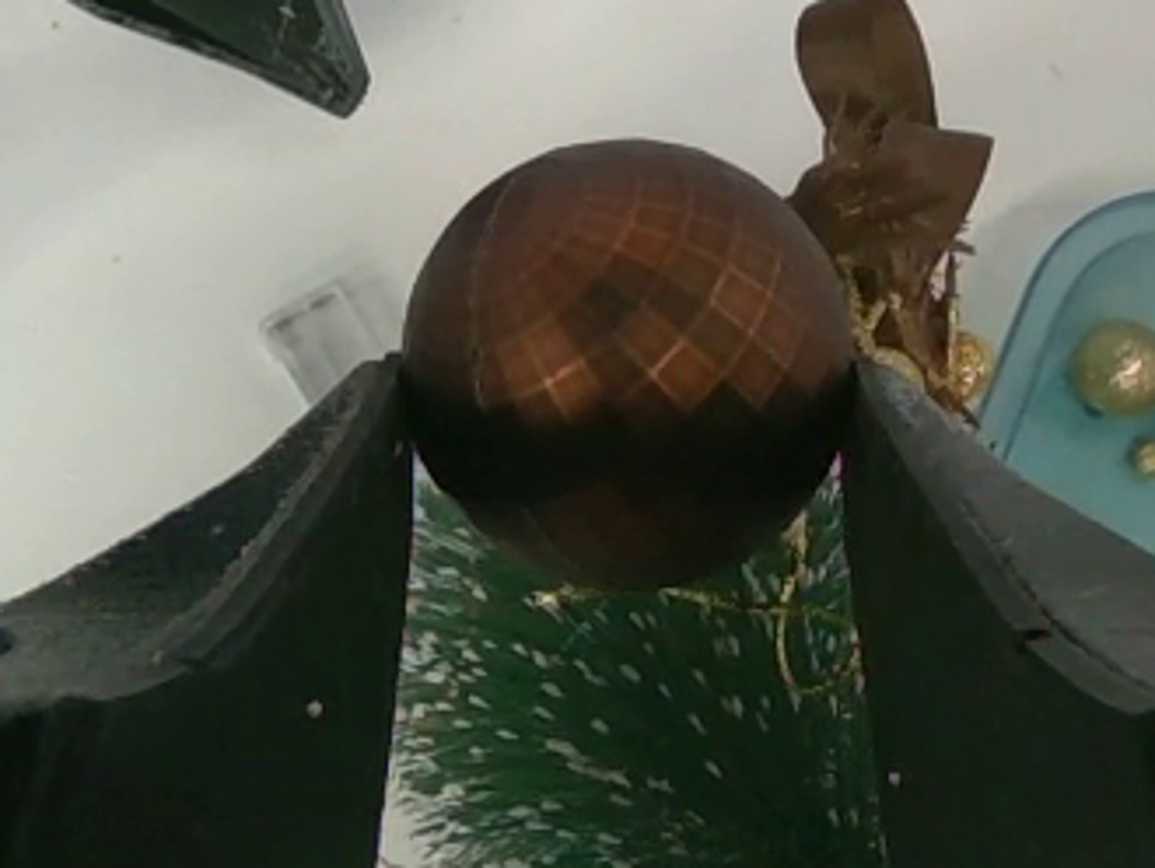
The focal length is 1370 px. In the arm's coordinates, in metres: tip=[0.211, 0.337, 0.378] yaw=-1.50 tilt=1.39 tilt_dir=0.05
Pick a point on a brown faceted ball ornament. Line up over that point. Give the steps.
Brown faceted ball ornament: pixel (631, 323)
Where the gripper would land: (631, 390)
Gap right in the image ≈ -0.002 m
Gap up in the image ≈ -0.002 m
Image right, in the arm's axes = (cos(yaw), sin(yaw)) = (cos(-1.50), sin(-1.50)) = (0.071, -0.997)
Image up, in the arm's axes = (-sin(yaw), cos(yaw)) = (0.997, 0.071)
Move = gap right × image right + gap up × image up = -0.002 × (0.071, -0.997) + (-0.002) × (0.997, 0.071) = (-0.002, 0.002) m
Target = tip + move = (0.211, 0.337) + (-0.002, 0.002) = (0.209, 0.339) m
Distance to move = √((-0.002)² + 0.002²) = 0.003 m
Lined up to begin with (within 0.02 m)? 0.003 < 0.02, so yes
